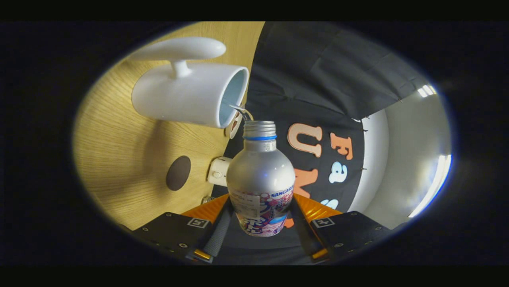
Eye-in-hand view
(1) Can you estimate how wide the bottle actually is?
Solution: approx. 6 centimetres
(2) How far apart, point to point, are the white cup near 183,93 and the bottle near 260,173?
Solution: approx. 9 centimetres
